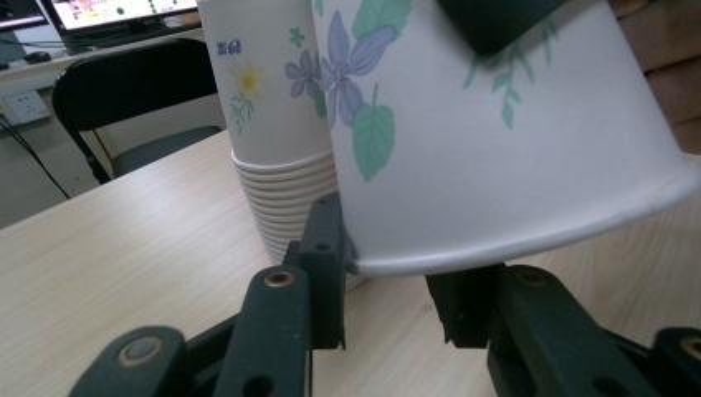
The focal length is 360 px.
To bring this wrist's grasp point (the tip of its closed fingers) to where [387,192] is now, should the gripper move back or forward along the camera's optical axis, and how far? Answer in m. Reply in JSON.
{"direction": "back", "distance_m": 0.040}

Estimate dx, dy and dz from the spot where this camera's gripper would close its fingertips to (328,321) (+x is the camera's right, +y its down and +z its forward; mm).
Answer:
(-14, 19, -36)

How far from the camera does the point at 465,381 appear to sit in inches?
7.06

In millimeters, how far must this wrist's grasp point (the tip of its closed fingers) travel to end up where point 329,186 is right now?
94

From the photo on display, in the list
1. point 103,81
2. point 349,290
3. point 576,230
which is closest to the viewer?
point 576,230

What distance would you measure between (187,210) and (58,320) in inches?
5.54

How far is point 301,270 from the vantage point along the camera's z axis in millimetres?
74

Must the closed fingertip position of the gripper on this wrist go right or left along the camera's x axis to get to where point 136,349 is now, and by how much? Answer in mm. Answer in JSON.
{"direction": "left", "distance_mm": 42}

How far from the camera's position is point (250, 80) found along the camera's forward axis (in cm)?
17.1

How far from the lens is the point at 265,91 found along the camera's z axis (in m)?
0.172

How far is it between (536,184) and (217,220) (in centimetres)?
32.2

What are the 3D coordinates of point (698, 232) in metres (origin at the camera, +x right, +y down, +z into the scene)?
(0.231, 0.022, 0.237)

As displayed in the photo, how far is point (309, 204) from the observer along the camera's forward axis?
204 mm

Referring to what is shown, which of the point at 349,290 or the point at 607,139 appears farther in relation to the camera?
the point at 349,290

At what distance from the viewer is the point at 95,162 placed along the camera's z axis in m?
1.006

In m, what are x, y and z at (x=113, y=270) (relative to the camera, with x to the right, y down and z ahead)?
(-0.203, 0.061, 0.304)

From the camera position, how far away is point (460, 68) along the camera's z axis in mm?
64

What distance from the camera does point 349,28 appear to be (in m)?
0.073

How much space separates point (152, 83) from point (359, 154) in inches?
37.94

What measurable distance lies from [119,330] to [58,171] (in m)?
1.305

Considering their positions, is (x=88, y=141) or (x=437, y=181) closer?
(x=437, y=181)

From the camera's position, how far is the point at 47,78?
1118 mm

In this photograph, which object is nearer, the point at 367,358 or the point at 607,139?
the point at 607,139

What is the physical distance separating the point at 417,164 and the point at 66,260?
0.384 m

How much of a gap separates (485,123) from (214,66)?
153 millimetres

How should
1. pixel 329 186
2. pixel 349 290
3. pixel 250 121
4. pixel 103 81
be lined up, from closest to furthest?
1. pixel 250 121
2. pixel 329 186
3. pixel 349 290
4. pixel 103 81

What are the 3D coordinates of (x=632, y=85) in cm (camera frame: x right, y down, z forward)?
(6.1, -2.5, 7.7)
